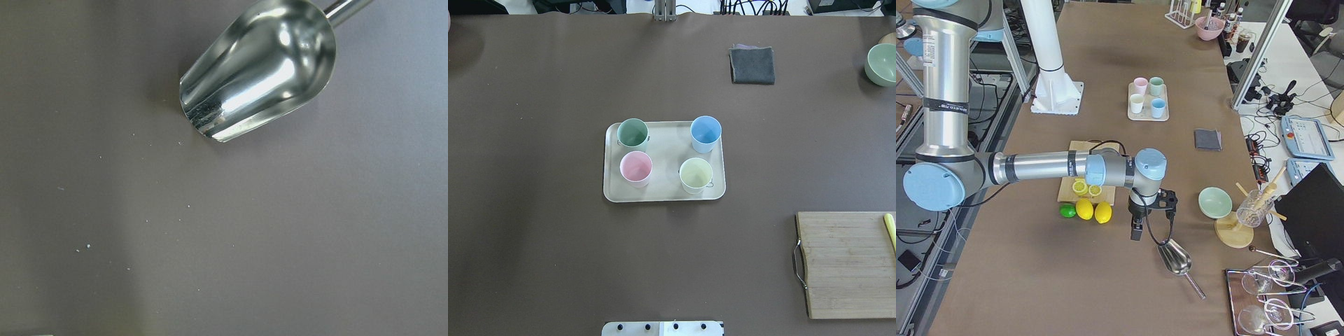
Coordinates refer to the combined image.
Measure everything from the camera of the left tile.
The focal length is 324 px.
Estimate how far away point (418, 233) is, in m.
0.357
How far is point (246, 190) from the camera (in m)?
0.327
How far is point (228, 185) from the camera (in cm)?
32.4
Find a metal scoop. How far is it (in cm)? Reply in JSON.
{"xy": [263, 67], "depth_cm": 29.3}
